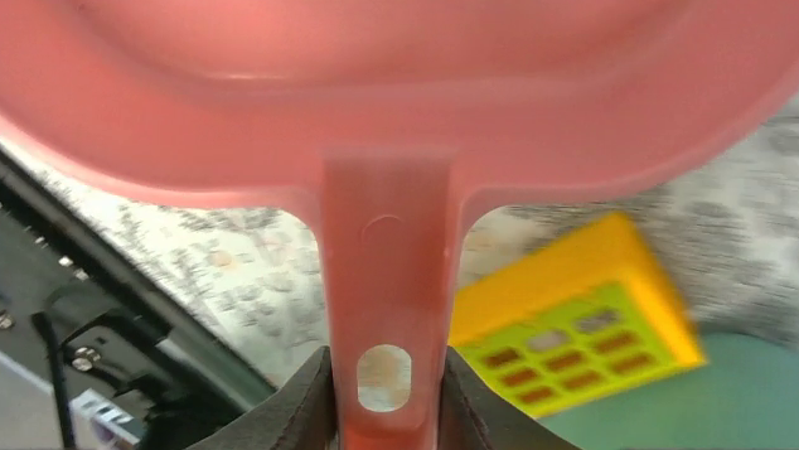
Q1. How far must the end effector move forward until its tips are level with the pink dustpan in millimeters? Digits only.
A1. 8

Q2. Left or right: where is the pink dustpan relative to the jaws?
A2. left

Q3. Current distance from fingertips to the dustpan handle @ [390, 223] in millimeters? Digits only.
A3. 61

